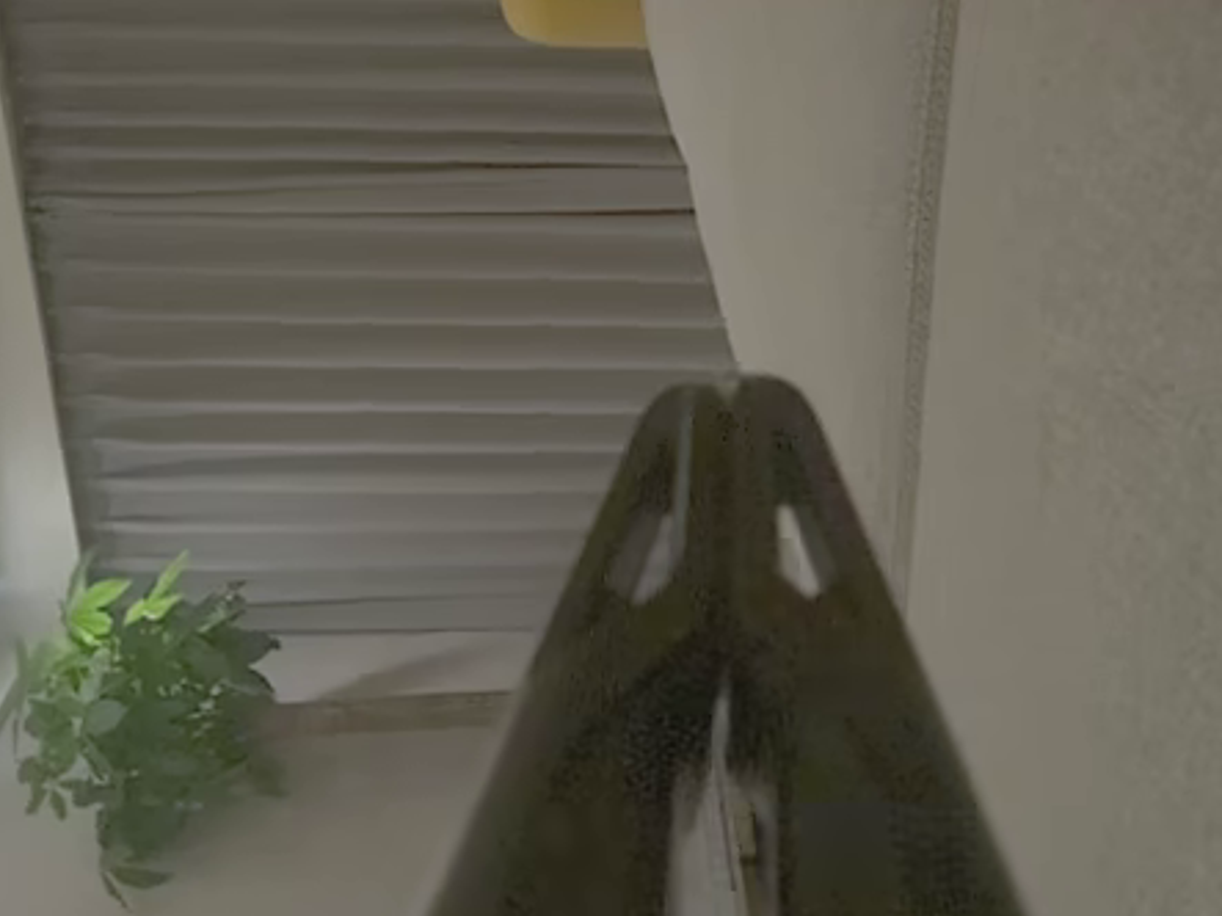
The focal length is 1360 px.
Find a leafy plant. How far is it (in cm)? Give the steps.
Location: (142, 713)
Edge pixels: (30, 795), (246, 627)
Apparent span = √((246 − 30)² + (795 − 627)²) = 274 px
True span ≈ 74.1 cm
Distance = focal length × true span ÷ apparent span = 1360 × 74.1 ÷ 274 = 367.8 cm
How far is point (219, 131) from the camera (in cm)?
385.9
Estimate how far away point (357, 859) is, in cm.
348.5
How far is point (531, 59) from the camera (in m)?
3.873
